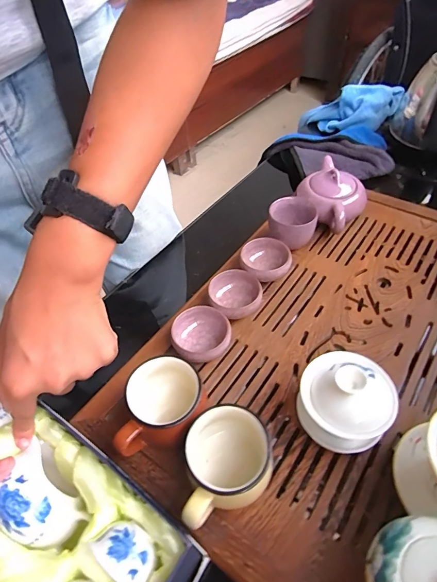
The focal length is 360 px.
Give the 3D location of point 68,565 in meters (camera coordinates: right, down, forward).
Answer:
(-0.099, 0.182, 0.240)

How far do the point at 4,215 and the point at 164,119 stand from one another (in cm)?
23.3

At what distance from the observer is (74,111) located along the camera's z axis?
13.65 inches

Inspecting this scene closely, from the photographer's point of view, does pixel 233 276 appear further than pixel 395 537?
Yes

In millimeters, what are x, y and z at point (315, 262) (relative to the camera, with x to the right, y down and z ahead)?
(134, -40, 500)

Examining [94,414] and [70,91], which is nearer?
[70,91]

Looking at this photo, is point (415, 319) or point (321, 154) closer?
point (415, 319)

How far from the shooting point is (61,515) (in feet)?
0.893

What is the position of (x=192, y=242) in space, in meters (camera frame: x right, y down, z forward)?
(-0.045, -0.083, 0.625)

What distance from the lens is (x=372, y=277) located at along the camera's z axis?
1.561 feet

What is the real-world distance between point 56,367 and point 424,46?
116.7 centimetres

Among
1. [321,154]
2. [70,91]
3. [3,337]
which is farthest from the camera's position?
[321,154]

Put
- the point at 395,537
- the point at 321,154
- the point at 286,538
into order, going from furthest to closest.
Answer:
the point at 321,154
the point at 286,538
the point at 395,537

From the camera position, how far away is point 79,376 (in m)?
0.262

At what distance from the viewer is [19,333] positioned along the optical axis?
25.3cm

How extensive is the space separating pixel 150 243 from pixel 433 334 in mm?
373

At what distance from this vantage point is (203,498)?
0.273 m

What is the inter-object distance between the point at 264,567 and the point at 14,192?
41.3 centimetres

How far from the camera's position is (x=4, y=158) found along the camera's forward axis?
34.9 centimetres

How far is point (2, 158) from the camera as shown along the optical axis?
13.68 inches

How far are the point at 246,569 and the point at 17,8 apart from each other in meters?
0.482

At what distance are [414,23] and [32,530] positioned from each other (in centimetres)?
127.4

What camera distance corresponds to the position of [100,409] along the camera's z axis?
376 millimetres
